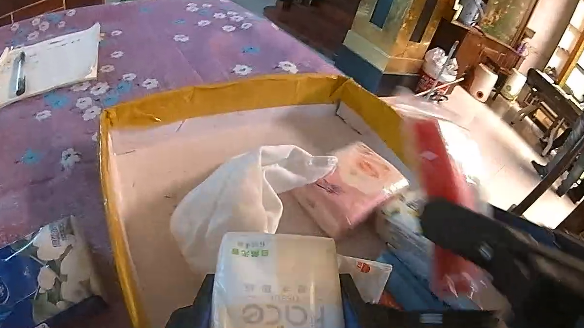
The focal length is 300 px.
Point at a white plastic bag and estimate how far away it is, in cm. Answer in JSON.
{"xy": [230, 197], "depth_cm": 15.1}
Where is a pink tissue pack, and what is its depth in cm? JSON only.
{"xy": [352, 186], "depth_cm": 19.2}
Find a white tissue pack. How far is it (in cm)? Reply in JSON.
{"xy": [277, 314], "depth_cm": 9.6}
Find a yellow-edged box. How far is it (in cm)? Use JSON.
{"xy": [230, 97], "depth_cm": 22.9}
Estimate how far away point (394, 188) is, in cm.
20.2
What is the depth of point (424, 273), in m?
0.16
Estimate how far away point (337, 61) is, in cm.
212.7
